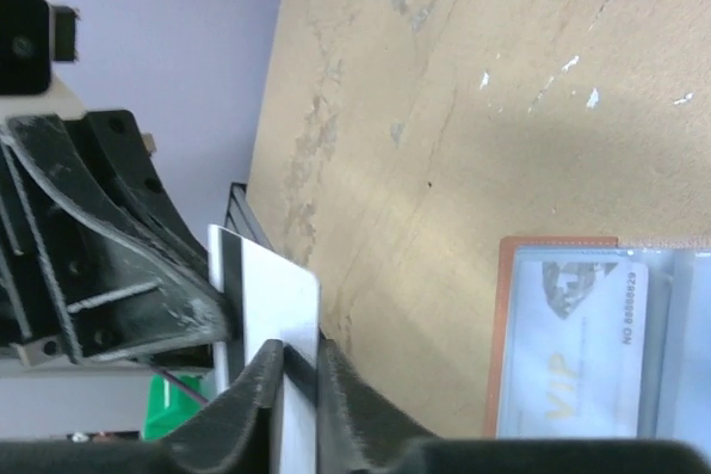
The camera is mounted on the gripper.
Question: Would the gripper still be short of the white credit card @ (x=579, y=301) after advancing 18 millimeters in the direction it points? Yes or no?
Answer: yes

